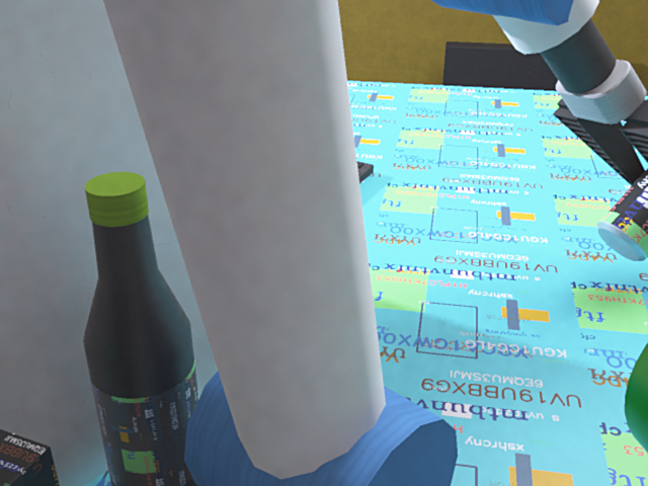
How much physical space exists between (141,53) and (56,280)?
0.25 m

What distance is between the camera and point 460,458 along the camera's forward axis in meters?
0.53

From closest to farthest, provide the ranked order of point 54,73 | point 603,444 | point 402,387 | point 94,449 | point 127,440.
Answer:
point 54,73
point 127,440
point 94,449
point 603,444
point 402,387

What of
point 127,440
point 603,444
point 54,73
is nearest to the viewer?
point 54,73

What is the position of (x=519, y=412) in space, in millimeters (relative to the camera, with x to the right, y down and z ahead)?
(149, 129, 567)

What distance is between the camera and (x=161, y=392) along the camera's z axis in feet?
1.36

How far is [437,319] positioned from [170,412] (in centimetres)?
31.6

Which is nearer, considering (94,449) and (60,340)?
(60,340)

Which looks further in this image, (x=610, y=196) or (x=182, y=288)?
(x=610, y=196)

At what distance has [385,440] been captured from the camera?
0.32m

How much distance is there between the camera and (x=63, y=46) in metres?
0.39

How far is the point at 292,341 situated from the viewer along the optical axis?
0.28m

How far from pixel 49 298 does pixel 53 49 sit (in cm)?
14.2

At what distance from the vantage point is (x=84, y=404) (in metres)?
0.48

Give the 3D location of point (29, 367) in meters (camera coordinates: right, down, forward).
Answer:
(-0.173, 0.073, 0.438)

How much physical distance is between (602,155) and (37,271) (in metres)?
0.52

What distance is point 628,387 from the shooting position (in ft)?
0.97

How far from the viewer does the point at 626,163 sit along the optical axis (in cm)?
70.0

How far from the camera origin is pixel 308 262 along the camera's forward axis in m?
0.26

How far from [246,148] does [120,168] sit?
23.9 centimetres

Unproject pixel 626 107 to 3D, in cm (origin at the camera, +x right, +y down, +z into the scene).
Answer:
(24.4, -10.9, 60.3)

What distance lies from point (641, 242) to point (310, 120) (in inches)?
20.49
